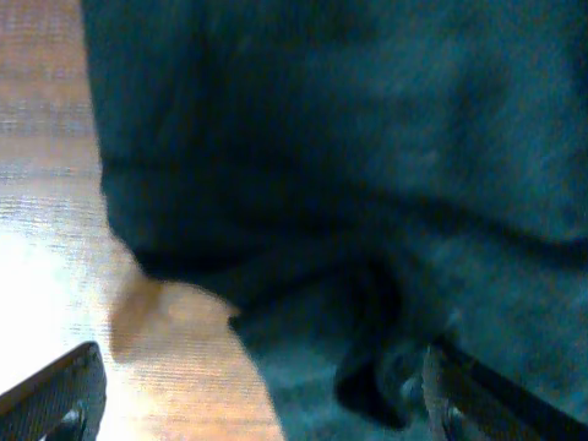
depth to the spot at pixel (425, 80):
8.3 cm
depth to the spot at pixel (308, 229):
9.1 cm
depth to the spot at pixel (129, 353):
9.9 cm
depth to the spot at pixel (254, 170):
8.6 cm
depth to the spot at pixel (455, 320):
10.0 cm
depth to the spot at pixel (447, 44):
8.1 cm
